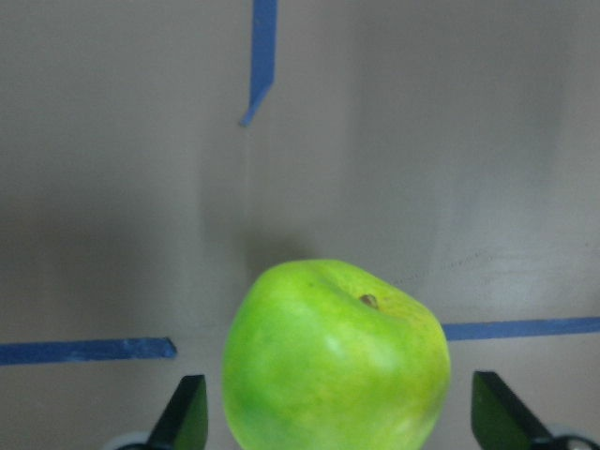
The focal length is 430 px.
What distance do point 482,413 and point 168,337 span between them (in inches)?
5.38

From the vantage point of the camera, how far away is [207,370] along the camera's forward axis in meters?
0.210

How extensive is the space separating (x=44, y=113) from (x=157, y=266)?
0.251 ft

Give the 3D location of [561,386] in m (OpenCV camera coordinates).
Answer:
(0.155, 0.098, 0.261)

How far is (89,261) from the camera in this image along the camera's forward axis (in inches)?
7.38

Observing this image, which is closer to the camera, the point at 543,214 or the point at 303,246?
the point at 303,246

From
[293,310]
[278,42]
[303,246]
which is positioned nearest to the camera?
[293,310]

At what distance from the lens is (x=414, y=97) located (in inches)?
8.04

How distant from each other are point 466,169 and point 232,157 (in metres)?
0.116

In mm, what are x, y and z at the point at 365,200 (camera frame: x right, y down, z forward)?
(29, -12, 209)

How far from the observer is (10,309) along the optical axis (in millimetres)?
185

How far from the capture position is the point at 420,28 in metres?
0.198

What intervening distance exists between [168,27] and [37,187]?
84 millimetres

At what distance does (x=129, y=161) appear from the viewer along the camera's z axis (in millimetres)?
183

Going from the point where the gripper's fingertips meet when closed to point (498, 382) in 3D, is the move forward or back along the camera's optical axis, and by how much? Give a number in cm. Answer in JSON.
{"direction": "back", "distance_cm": 2.6}

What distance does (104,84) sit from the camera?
175 mm

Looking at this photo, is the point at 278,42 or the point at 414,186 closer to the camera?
the point at 278,42

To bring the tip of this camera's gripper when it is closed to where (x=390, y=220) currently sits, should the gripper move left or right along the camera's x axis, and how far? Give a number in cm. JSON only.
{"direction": "right", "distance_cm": 3.1}

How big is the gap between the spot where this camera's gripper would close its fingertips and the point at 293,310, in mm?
31

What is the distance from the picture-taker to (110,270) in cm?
19.0

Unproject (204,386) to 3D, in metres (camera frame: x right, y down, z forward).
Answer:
(-0.033, 0.054, 0.144)

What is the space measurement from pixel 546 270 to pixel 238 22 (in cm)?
20.5

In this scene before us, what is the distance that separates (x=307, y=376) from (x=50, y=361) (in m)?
0.121

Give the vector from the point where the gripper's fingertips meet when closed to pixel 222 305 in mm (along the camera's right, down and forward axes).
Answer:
(-50, -20, 44)

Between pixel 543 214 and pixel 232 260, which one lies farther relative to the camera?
pixel 543 214

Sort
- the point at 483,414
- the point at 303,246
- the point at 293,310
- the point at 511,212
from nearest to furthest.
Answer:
the point at 483,414 < the point at 293,310 < the point at 303,246 < the point at 511,212

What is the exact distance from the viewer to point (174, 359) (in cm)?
20.5
